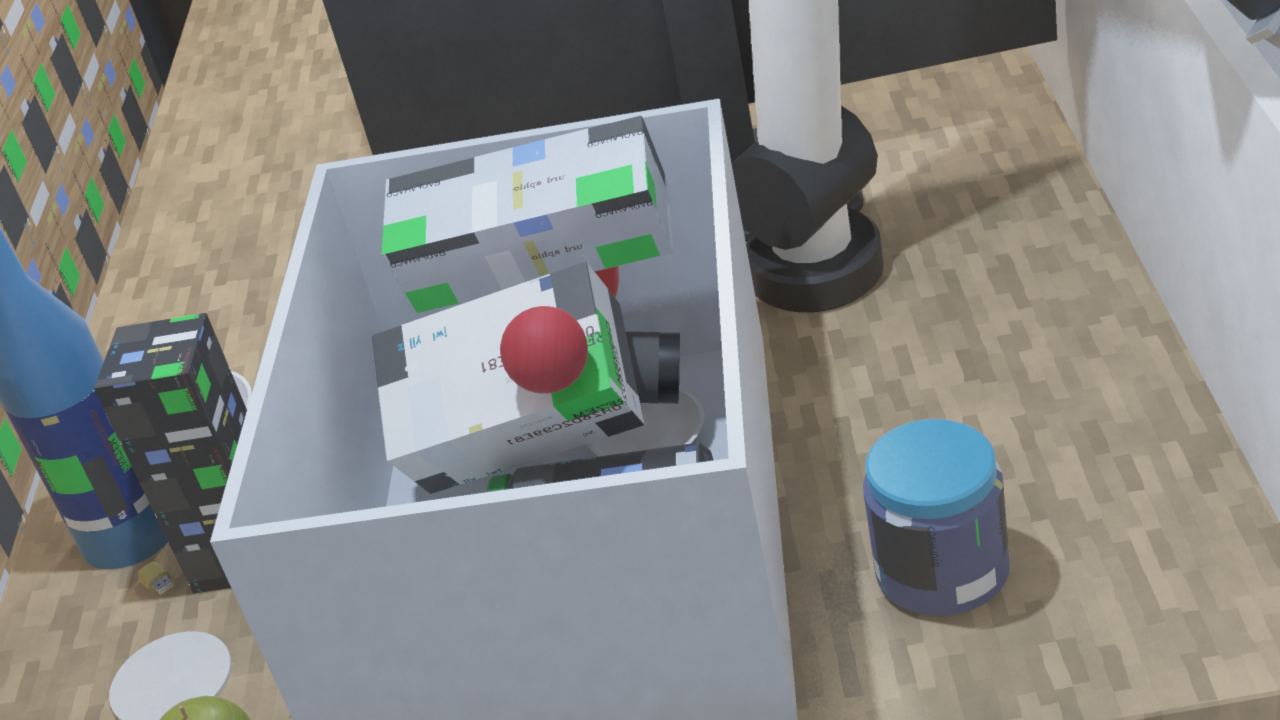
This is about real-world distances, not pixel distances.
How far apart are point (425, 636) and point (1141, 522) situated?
479 mm

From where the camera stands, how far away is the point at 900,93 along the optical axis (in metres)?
1.641

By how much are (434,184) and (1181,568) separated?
563mm

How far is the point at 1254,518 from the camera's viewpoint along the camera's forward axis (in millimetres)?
1136

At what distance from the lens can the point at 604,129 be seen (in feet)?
3.958

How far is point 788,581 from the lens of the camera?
1.169 m

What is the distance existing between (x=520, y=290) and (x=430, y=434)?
115 millimetres

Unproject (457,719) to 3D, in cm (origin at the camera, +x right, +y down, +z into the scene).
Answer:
(-11.1, 21.8, 105.8)

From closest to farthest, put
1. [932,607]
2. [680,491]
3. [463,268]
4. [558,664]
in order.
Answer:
[680,491], [558,664], [932,607], [463,268]

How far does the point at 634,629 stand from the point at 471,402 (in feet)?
0.741

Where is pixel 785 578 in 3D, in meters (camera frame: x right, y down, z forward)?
(0.098, 0.147, 1.172)

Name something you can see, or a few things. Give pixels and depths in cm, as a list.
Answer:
- jar [936,517]: 106.4 cm
- USB stick [155,577]: 127.7 cm

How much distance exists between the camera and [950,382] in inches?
51.15

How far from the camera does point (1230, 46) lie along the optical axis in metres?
1.067

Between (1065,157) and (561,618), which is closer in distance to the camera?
(561,618)

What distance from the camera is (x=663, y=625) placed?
1008 millimetres

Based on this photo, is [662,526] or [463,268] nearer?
[662,526]

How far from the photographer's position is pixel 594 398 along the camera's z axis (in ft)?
3.739
